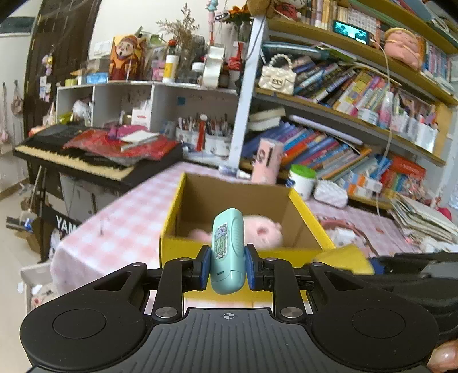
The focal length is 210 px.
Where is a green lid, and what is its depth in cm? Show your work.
Location: (303, 171)
Edge pixels: (290, 167), (316, 175)
Apparent size = √((316 - 290)² + (175 - 167)²) = 27 px
Real size ≈ 9.3 cm
Distance from the camera = focal length · real size / apparent size = 210 · 9.3 / 27 = 72.3 cm
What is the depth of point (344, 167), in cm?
79.0
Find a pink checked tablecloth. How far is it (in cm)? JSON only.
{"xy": [120, 218], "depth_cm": 44.2}
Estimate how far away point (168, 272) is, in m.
0.085
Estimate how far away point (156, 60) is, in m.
0.796
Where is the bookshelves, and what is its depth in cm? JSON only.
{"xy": [329, 113], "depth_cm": 73.5}
